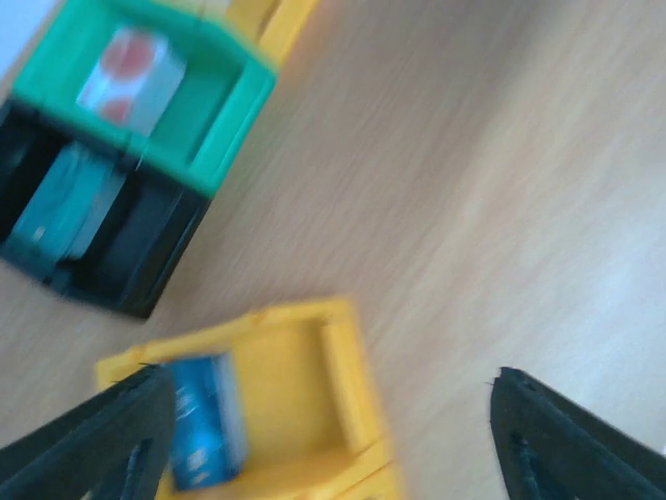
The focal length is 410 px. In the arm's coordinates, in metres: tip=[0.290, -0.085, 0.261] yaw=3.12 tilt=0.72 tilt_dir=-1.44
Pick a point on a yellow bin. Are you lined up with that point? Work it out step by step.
Yellow bin: at (349, 365)
Going straight down, the gripper lands at: (373, 367)
Gap right in the picture: about -0.015 m
Gap up in the picture: about 0.003 m
Picture right, in the arm's axes = (cos(yaw), sin(yaw)) = (cos(3.12), sin(3.12)) = (-1.000, 0.022)
Picture up, in the arm's axes = (-sin(yaw), cos(yaw)) = (-0.022, -1.000)
Move = gap right * picture right + gap up * picture up = -0.015 * (-1.000, 0.022) + 0.003 * (-0.022, -1.000) = (0.015, -0.003) m
New position = tip + move = (0.290, -0.085) + (0.015, -0.003) = (0.305, -0.088) m
Distance to move = sqrt(0.015^2 + (-0.003)^2) = 0.015 m
Lined up (within 0.02 m)? 0.015 < 0.02, so yes
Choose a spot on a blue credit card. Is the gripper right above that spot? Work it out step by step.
Blue credit card: at (208, 431)
Going straight down, the gripper lands at: (373, 367)
Gap right in the picture: about -0.123 m
Gap up in the picture: about -0.049 m
Picture right, in the arm's axes = (cos(yaw), sin(yaw)) = (cos(3.12), sin(3.12)) = (-1.000, 0.022)
Picture up, in the arm's axes = (-sin(yaw), cos(yaw)) = (-0.022, -1.000)
Move = gap right * picture right + gap up * picture up = -0.123 * (-1.000, 0.022) + (-0.049) * (-0.022, -1.000) = (0.124, 0.046) m
New position = tip + move = (0.290, -0.085) + (0.124, 0.046) = (0.414, -0.039) m
Distance to move = sqrt(0.124^2 + 0.046^2) = 0.132 m
Lined up (within 0.02 m)? 0.132 >= 0.02, so no
